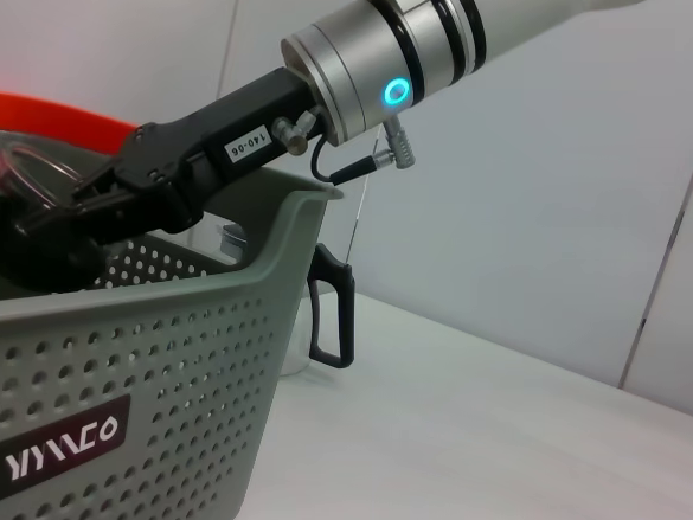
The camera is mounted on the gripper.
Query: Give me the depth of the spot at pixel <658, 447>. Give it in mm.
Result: about 714 mm
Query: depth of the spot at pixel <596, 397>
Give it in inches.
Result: about 32.4 in
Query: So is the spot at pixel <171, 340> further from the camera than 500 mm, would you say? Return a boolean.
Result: false
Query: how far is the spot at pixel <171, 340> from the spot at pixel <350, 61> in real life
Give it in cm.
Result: about 17.9 cm
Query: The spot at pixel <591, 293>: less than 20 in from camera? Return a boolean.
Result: false
